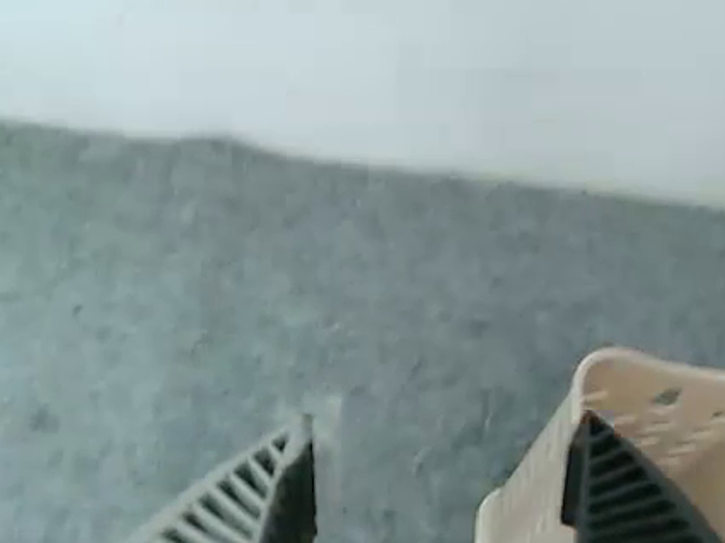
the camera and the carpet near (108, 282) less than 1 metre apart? Yes
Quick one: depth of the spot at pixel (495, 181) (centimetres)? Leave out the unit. 46.0
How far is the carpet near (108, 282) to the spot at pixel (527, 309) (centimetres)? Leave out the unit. 22.8
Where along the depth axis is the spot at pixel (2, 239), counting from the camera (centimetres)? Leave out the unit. 43.2
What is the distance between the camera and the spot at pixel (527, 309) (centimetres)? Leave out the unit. 42.4
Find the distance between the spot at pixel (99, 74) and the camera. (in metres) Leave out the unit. 0.469
